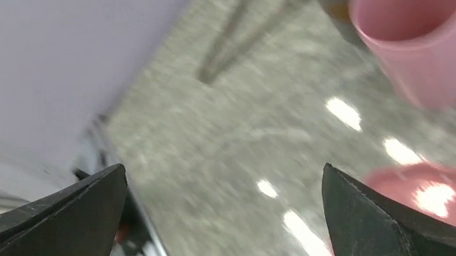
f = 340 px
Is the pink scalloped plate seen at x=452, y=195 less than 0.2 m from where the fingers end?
no
